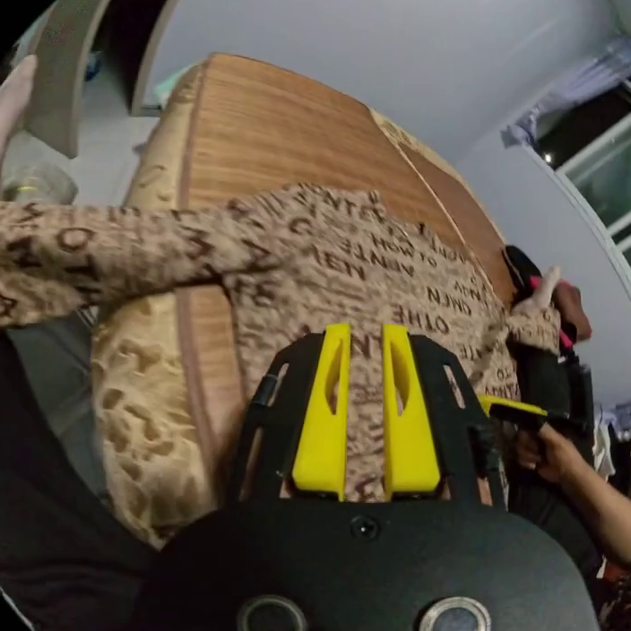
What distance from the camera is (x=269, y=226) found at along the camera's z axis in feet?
1.19

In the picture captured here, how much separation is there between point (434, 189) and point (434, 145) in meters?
1.60

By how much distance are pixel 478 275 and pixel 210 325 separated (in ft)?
2.75

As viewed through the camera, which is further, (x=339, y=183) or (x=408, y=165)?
(x=408, y=165)

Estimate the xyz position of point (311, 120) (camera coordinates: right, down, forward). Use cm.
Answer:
(-4.4, -65.7, 72.1)

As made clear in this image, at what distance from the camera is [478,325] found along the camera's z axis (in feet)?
1.87

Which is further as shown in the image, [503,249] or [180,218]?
[503,249]

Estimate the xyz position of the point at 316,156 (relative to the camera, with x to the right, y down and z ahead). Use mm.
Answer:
(-12, -418, 600)

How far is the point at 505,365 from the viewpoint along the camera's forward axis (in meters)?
0.55

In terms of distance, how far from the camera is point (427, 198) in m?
0.85

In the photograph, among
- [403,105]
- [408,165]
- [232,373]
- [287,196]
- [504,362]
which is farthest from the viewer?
[403,105]

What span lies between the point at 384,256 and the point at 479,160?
2.61 meters

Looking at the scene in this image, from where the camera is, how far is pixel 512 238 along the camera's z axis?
5.944ft

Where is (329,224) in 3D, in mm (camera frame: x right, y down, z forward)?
(22, -171, 462)

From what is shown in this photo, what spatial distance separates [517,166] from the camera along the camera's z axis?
5.608 feet

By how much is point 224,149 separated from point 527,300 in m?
1.09

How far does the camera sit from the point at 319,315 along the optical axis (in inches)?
13.90

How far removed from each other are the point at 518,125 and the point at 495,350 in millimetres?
2846

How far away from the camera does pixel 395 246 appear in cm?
55.5

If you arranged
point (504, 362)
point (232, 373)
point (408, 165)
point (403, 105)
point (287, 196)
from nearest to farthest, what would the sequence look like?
point (232, 373) → point (287, 196) → point (504, 362) → point (408, 165) → point (403, 105)

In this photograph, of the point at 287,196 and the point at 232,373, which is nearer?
the point at 232,373

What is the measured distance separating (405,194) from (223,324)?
0.74m

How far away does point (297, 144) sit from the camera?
1.925 feet
